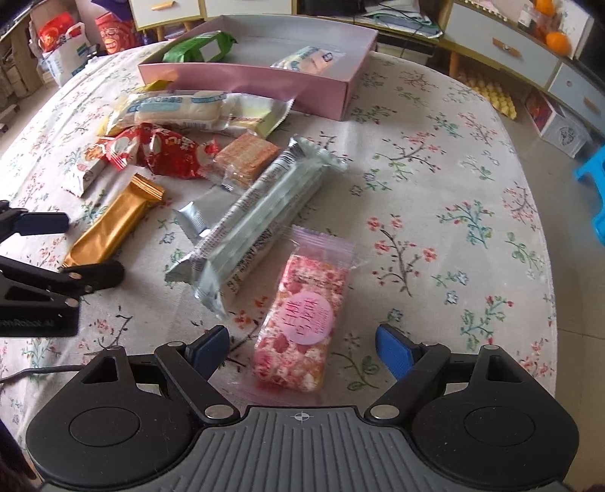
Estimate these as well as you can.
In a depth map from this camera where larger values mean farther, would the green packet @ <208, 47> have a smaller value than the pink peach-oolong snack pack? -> No.
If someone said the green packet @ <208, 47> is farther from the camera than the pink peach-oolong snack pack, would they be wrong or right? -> Right.
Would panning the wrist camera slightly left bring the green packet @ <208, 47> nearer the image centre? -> Yes.
